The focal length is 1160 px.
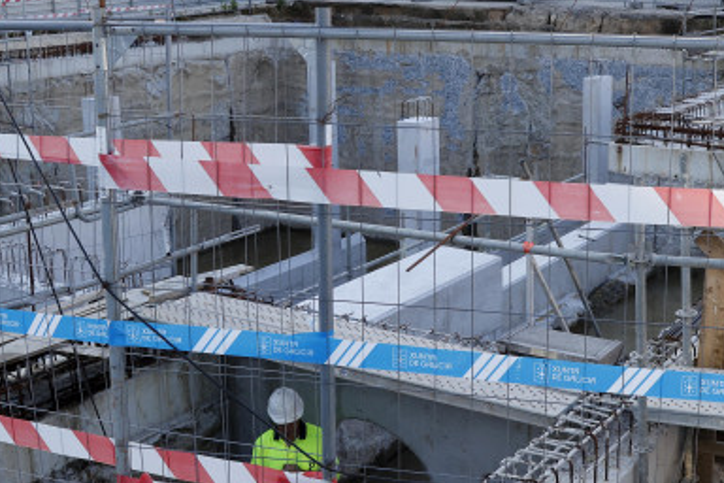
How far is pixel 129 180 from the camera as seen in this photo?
4315 mm

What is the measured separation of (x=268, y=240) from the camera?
675 inches

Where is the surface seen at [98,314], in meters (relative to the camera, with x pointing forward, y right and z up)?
(9.45, -2.05, -0.56)

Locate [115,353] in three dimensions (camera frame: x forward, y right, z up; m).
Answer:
(4.32, -0.88, -0.40)

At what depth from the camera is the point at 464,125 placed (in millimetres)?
22132

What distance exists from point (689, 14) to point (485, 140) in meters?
4.74

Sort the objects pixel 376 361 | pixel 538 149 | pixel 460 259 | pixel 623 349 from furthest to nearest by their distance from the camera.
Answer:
1. pixel 538 149
2. pixel 460 259
3. pixel 623 349
4. pixel 376 361

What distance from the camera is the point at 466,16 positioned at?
83.8ft

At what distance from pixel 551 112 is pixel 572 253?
1496 cm

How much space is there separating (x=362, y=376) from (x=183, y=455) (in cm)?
471

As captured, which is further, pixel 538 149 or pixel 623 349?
pixel 538 149

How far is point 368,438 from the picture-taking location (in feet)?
39.1

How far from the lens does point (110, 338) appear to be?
431 cm

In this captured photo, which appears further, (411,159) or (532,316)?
(411,159)

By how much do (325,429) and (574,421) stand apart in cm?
373

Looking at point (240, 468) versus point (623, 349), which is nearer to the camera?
point (240, 468)

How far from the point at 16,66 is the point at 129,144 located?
10.7 meters

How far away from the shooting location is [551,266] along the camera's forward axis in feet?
41.3

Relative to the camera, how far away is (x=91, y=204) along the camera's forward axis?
37.1ft

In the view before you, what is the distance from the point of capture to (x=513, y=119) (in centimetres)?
2174

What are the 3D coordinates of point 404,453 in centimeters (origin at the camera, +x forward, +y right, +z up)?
(1130, 42, -203)

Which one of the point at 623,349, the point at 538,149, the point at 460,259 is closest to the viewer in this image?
the point at 623,349

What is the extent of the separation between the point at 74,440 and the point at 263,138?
1367cm
